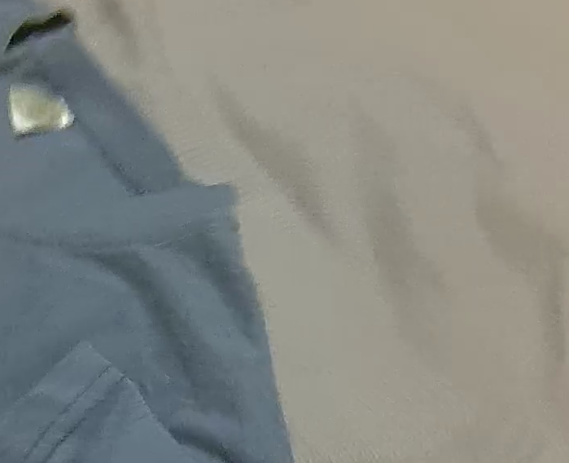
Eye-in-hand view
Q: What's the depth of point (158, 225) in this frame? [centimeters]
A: Around 20.7 centimeters.
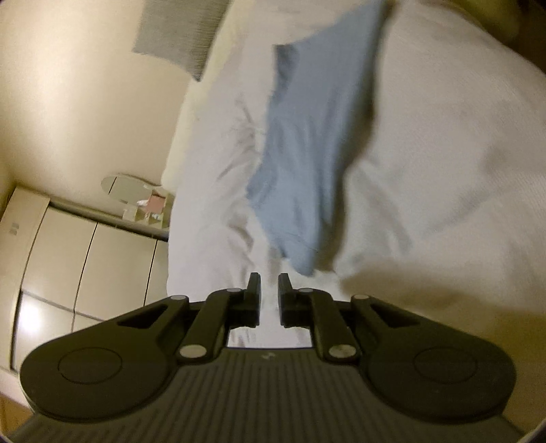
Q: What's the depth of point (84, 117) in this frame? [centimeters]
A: Around 117.0 centimeters.
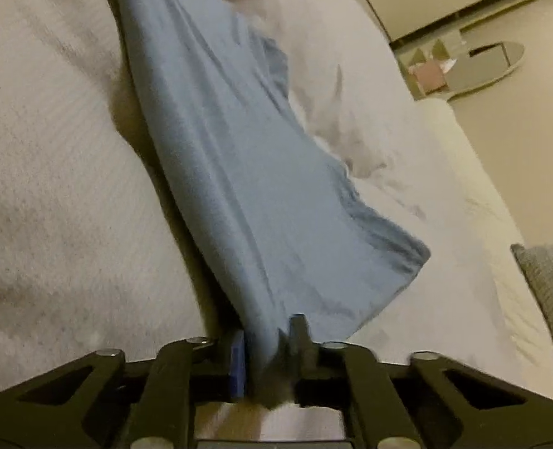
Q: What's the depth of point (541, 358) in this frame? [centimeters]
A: Around 62.0 centimeters.
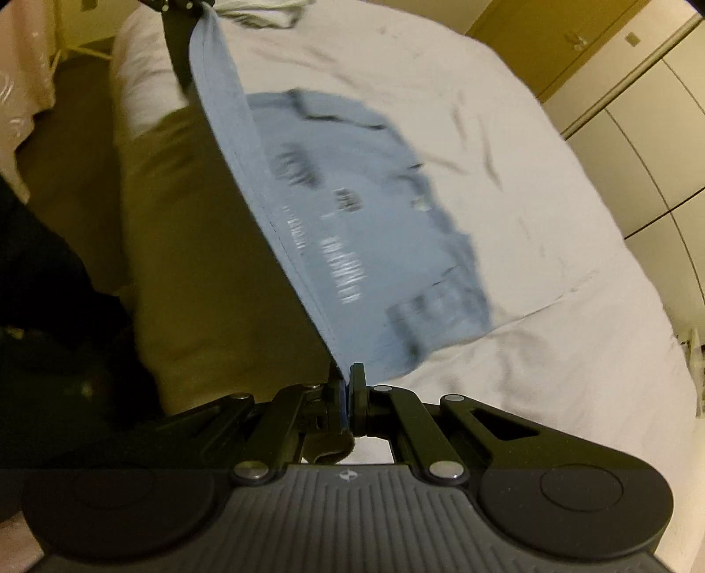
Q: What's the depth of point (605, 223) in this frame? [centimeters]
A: Around 77.6 centimeters.
